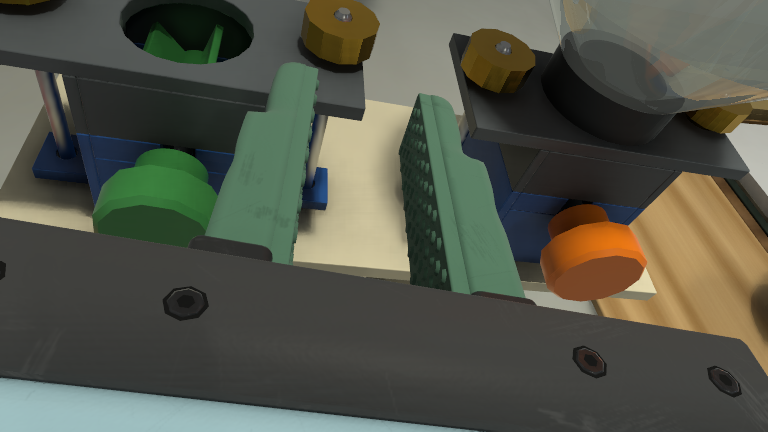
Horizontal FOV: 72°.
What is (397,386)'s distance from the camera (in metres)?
0.058

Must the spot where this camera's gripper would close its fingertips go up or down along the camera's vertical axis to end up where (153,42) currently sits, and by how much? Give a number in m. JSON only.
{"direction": "up", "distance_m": 0.034}

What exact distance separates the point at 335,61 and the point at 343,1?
0.024 metres

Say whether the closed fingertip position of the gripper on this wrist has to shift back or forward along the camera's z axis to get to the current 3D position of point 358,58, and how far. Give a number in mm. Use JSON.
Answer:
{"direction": "forward", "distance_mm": 30}

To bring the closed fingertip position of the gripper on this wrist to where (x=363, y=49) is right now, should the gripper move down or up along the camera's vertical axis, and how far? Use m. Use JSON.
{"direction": "up", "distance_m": 0.027}

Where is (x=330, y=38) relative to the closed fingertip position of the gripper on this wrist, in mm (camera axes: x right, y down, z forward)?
(-11, -28, 23)

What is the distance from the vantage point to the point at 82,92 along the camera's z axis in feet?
0.532

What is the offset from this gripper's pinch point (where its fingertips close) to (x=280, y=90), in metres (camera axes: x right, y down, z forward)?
(-0.018, 0.000, -0.024)

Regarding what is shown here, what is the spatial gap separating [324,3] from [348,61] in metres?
0.022

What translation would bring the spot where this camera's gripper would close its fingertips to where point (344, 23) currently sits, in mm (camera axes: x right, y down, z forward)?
(-7, -35, 27)

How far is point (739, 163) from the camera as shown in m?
0.214

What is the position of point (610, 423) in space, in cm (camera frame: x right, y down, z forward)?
(2.7, 2.4, 6.2)

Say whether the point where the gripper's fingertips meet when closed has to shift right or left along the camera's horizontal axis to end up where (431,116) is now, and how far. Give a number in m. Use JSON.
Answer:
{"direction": "right", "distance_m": 0.019}

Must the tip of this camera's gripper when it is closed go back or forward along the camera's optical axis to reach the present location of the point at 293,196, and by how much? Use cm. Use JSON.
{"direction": "back", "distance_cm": 5.2}

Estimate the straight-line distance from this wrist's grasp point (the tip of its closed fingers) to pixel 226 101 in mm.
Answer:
48

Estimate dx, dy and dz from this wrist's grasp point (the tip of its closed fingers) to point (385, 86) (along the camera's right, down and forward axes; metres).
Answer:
(0.008, -0.101, 0.382)

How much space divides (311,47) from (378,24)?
0.025 metres

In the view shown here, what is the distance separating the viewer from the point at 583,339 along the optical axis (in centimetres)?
7.1

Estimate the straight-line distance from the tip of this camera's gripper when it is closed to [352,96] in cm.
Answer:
2.9

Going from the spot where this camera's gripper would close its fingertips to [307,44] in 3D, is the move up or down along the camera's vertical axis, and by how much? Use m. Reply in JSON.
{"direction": "up", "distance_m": 0.028}
